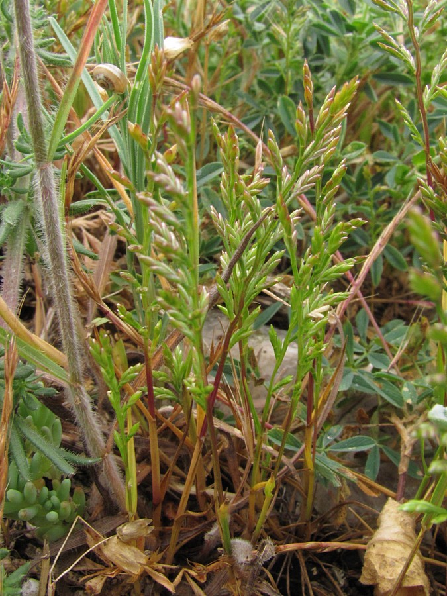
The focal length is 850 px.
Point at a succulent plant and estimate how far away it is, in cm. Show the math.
Position in the image: (43, 504)
Endpoints: (6, 491), (81, 514)
Size in pixels = √((81 − 6)² + (514 − 491)²) = 78 px
Real size ≈ 2.3 cm
Depth = focal length × real size / size in pixels = 850 × 2.3 / 78 = 25.1 cm
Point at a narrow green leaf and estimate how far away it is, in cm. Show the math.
Position in the image: (45, 447)
Endpoints: (15, 418), (73, 473)
Size in pixels = √((73 − 15)² + (473 − 418)²) = 80 px
Real size ≈ 2.3 cm
Depth = focal length × real size / size in pixels = 850 × 2.3 / 80 = 24.4 cm
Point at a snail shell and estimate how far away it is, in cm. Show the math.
Position in the image: (110, 78)
Endpoints: (95, 67), (126, 88)
Size in pixels = √((126 − 95)² + (88 − 67)²) = 37 px
Real size ≈ 1.1 cm
Depth = focal length × real size / size in pixels = 850 × 1.1 / 37 = 25.3 cm
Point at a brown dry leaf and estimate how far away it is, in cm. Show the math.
Position in the image: (124, 555)
Endpoints: (104, 543), (144, 567)
Size in pixels = √((144 − 104)² + (567 − 543)²) = 47 px
Real size ≈ 1.3 cm
Depth = focal length × real size / size in pixels = 850 × 1.3 / 47 = 23.5 cm
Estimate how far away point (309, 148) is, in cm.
22.2
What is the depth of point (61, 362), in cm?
25.0
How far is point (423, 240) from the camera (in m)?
0.163
